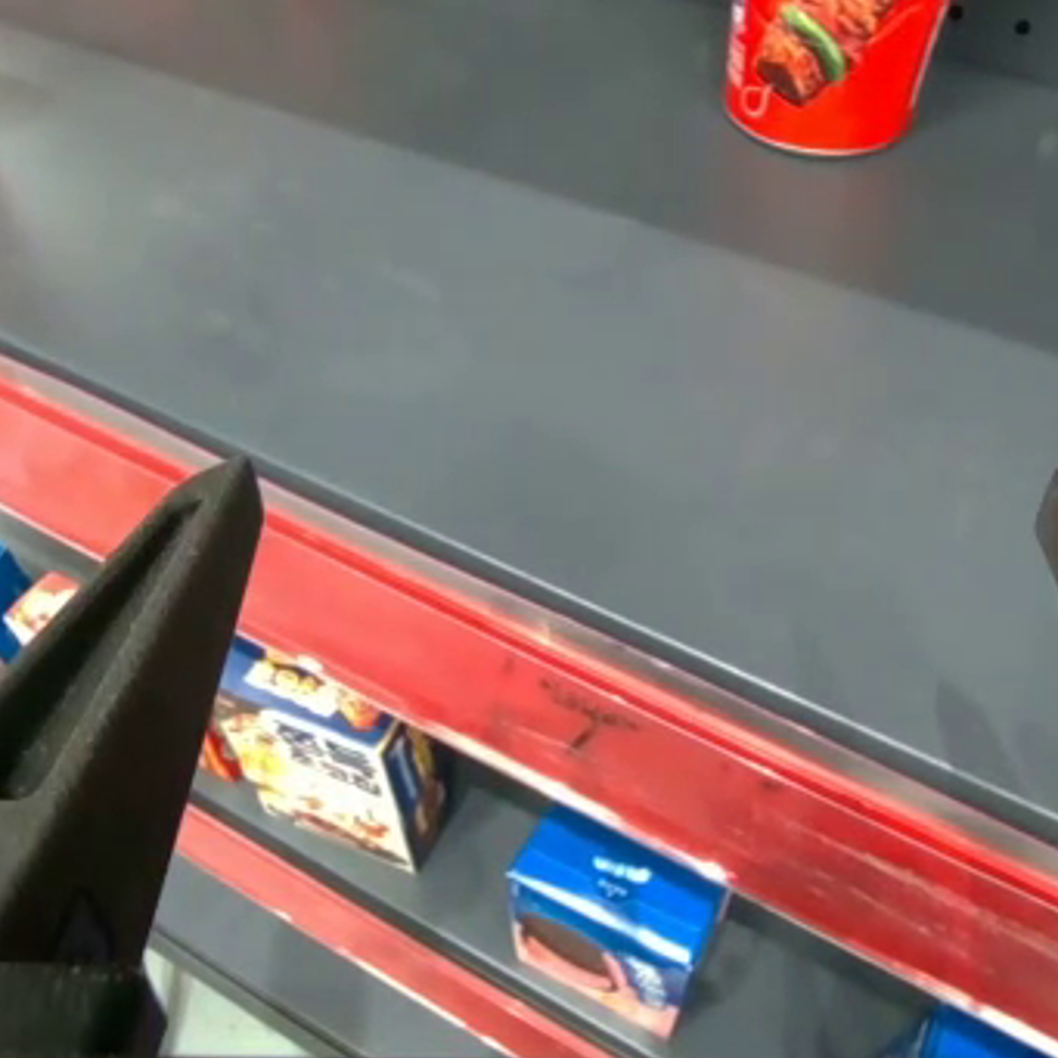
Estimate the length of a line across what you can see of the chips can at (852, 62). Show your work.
Real size ~ 7.0 cm
Endpoints: (727, 62), (926, 62)
Size in pixels = 926 - 727 = 199 px
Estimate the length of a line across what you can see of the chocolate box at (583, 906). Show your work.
Real size ~ 10.0 cm
Endpoints: (510, 869), (699, 964)
Size in pixels = sqrt((699 - 510)**2 + (964 - 869)**2) = 212 px
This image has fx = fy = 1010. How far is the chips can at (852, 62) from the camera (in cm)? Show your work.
Depth = focal length * real size / size in pixels = 1010 * 7.0 / 199 = 35.5 cm
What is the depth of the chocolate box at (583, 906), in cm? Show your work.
Depth = focal length * real size / size in pixels = 1010 * 10.0 / 212 = 47.6 cm
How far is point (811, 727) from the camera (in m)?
0.25
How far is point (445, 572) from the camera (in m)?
0.27
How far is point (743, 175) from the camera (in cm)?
37.7
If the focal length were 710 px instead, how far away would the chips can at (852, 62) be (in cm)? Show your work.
Depth = focal length * real size / size in pixels = 710 * 7.0 / 199 = 25.0 cm
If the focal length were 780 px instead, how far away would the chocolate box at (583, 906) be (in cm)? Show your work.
Depth = focal length * real size / size in pixels = 780 * 10.0 / 212 = 36.8 cm
